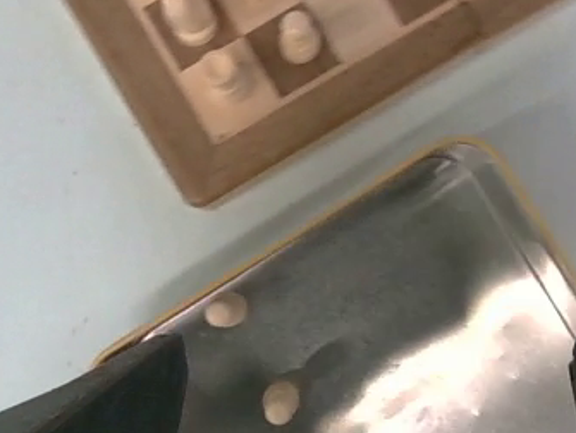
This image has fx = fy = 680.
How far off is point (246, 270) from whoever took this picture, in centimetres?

28

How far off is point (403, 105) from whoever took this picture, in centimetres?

31

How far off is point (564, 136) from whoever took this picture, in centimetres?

30

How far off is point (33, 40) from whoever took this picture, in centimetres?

32

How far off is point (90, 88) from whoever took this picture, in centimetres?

32

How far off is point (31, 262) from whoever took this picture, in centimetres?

32

